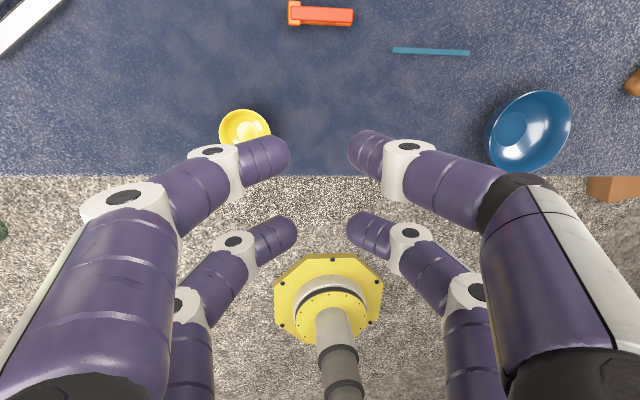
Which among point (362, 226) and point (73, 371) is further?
point (362, 226)

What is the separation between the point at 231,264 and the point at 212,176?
56 millimetres

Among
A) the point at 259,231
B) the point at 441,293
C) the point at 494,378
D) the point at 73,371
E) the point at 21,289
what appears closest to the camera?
the point at 73,371

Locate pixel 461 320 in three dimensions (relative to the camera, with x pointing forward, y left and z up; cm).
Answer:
(13.0, -6.2, -5.3)

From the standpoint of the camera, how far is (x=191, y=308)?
13.8cm

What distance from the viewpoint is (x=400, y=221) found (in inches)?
56.64

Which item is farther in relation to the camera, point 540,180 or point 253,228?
point 253,228

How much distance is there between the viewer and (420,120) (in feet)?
1.706

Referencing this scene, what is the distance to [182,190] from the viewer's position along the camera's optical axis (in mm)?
124

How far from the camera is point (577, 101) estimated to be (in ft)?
1.751

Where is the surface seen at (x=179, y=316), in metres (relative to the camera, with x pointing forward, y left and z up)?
(0.135, 0.064, -0.053)

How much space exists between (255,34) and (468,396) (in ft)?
1.599

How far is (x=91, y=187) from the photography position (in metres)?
1.229

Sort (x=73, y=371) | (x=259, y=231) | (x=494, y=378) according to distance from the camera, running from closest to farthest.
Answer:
(x=73, y=371) < (x=494, y=378) < (x=259, y=231)

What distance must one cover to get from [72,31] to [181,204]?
483mm

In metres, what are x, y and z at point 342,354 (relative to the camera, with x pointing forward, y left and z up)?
(1.183, -0.090, -0.616)

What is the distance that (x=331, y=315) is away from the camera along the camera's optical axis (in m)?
1.357

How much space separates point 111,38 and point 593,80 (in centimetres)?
78.7

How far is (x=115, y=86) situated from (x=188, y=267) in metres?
1.139

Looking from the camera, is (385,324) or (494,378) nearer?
(494,378)

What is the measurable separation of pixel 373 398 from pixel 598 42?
215.6cm

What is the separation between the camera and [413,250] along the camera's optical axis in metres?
0.172

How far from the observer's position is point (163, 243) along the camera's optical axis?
0.316 ft
